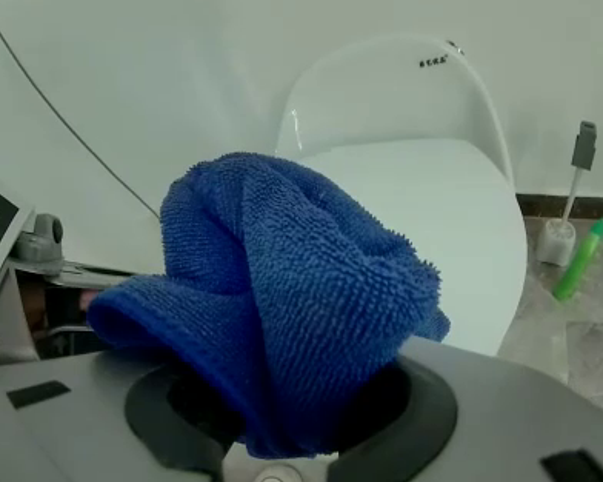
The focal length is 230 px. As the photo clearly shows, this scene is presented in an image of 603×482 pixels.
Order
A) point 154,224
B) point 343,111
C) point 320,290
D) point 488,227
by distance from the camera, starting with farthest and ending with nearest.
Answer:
point 154,224, point 343,111, point 488,227, point 320,290

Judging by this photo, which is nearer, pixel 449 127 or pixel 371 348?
pixel 371 348

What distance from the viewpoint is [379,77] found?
0.342 m

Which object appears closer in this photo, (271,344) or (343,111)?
(271,344)

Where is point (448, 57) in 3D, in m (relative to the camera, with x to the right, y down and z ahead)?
(0.237, -0.281, 0.264)

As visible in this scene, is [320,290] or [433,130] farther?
[433,130]

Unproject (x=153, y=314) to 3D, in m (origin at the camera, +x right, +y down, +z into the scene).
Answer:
(-0.040, 0.021, 0.057)

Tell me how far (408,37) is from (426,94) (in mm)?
104

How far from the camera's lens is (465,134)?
0.299 m

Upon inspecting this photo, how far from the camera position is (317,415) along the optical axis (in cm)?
7.6

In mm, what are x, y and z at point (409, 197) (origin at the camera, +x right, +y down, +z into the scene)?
(133, -50, 266)

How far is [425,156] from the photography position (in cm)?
29.9

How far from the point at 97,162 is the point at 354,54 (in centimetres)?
62.7

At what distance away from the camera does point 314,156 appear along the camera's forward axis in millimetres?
406

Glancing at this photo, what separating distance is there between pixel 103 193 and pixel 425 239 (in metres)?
0.696

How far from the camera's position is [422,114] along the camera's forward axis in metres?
0.337

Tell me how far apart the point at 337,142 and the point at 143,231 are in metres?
0.572

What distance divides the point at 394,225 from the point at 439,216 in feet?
0.167

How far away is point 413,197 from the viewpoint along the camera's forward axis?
0.264 m

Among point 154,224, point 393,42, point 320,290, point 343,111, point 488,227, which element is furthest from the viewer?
point 154,224

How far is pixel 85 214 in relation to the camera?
0.483 m

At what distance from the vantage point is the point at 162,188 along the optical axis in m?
0.566
